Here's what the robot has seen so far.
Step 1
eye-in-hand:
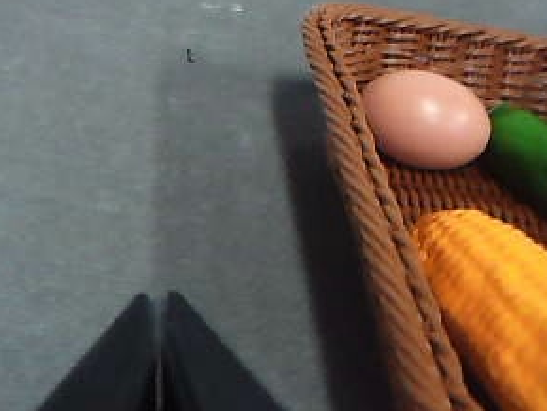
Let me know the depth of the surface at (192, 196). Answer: The picture puts the surface at (192, 196) at a depth of 14.7 inches.
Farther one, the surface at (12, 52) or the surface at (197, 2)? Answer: When the surface at (12, 52) and the surface at (197, 2) are compared by camera distance, the farther is the surface at (197, 2).
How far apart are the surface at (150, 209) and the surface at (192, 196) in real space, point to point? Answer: The straight-line distance between the surface at (150, 209) and the surface at (192, 196) is 0.9 inches.
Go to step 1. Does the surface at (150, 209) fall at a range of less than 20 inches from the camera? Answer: yes
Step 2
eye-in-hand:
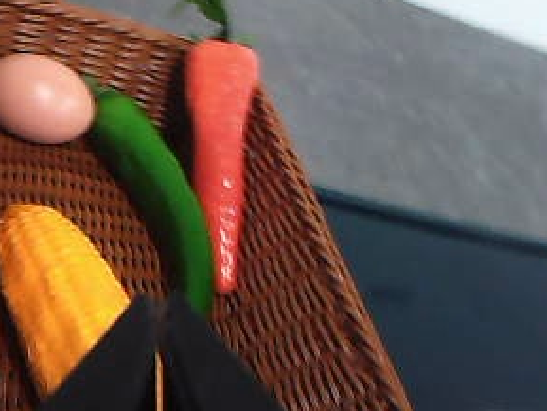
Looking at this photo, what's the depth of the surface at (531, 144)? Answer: From the lens, the surface at (531, 144) is about 32.5 inches away.
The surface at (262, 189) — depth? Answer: Seen from the camera, the surface at (262, 189) lies at a depth of 18.2 inches.
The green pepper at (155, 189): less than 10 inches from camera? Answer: no
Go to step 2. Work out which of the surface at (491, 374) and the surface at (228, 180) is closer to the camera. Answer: Between the surface at (491, 374) and the surface at (228, 180), the one that comes first in depth is the surface at (228, 180).
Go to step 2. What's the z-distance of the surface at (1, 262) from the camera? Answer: The surface at (1, 262) has a depth from the camera of 13.6 inches.
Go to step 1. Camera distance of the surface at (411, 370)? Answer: The estimated depth of the surface at (411, 370) from the camera is 9.2 inches.
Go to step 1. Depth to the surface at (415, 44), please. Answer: The camera's distance to the surface at (415, 44) comes out to 17.0 inches.
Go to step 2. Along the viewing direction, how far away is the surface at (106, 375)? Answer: The camera is separated from the surface at (106, 375) by 3.8 inches.
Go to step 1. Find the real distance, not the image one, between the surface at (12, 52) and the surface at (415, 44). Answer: As the crow flies, the surface at (12, 52) to the surface at (415, 44) is 8.1 inches.
